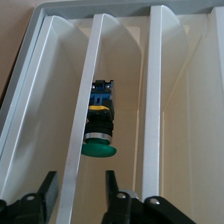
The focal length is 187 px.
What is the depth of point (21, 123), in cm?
19.7
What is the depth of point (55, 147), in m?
0.288
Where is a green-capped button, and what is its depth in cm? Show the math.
Position in the image: (99, 123)
Endpoints: (98, 80), (98, 157)
Size in the image = 157 - 80 = 77 px
Real size: about 7.9 cm
Depth = focal length * real size / size in the image = 187 * 7.9 / 77 = 19.2 cm
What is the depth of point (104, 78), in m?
0.300
